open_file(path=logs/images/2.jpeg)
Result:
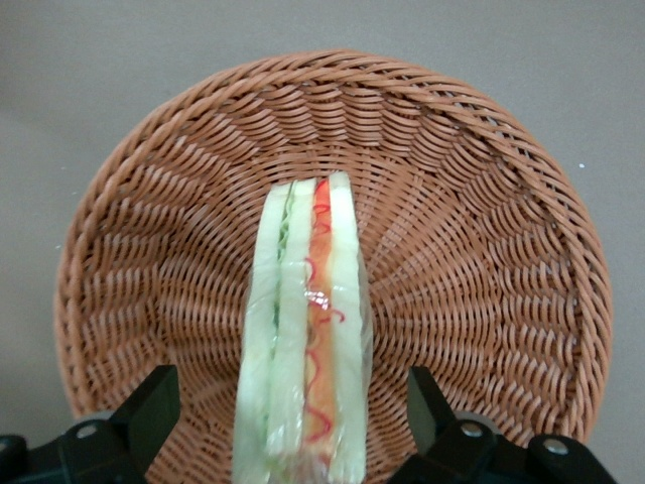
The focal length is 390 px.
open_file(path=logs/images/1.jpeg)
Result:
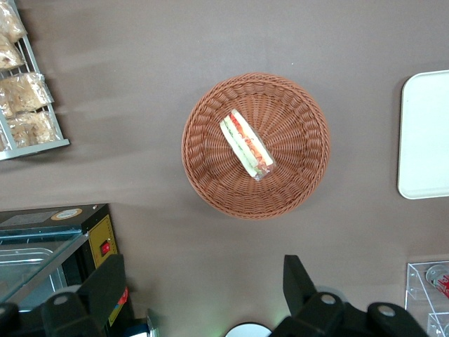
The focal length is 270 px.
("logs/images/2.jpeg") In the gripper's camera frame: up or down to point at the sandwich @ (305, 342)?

Up

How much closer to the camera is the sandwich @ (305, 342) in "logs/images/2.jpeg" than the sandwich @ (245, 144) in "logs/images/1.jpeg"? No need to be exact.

35 cm

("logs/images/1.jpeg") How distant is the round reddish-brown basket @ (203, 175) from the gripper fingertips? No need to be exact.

43 cm

